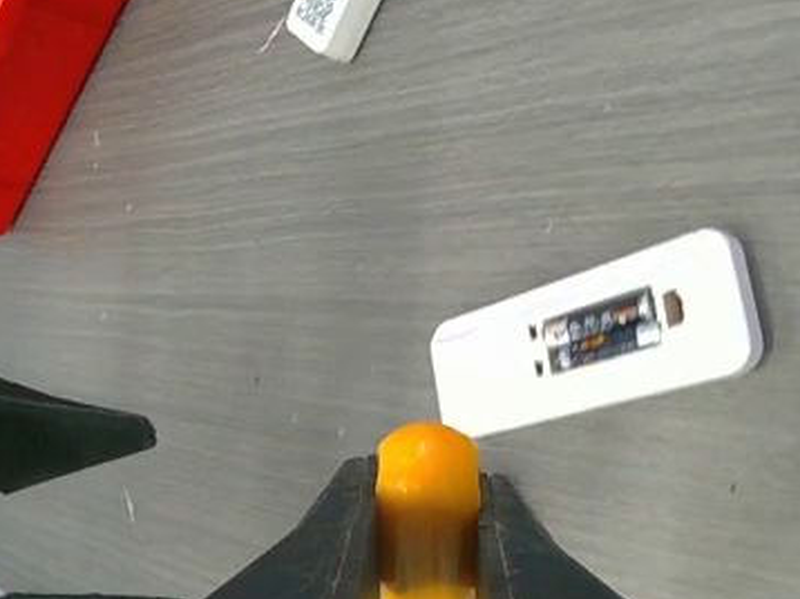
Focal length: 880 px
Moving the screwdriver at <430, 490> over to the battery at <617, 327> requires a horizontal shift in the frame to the right.
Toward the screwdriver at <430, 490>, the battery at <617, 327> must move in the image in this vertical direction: down.
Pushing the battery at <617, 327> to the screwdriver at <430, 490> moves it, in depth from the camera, closer
